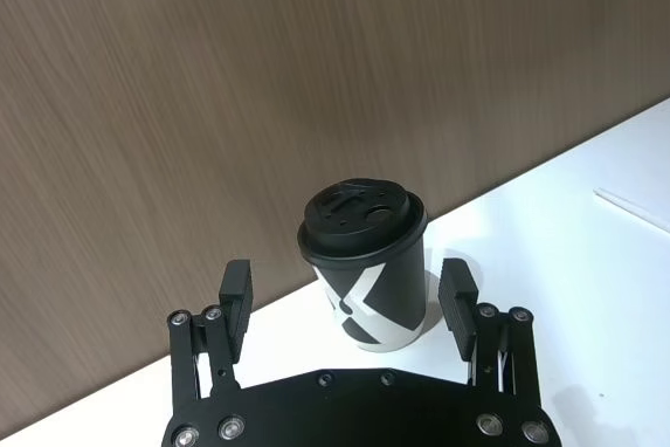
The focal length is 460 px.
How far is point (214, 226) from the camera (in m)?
0.38
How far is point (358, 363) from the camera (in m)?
0.33
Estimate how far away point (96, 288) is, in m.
0.35
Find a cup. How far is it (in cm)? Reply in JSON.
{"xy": [363, 227], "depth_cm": 28.8}
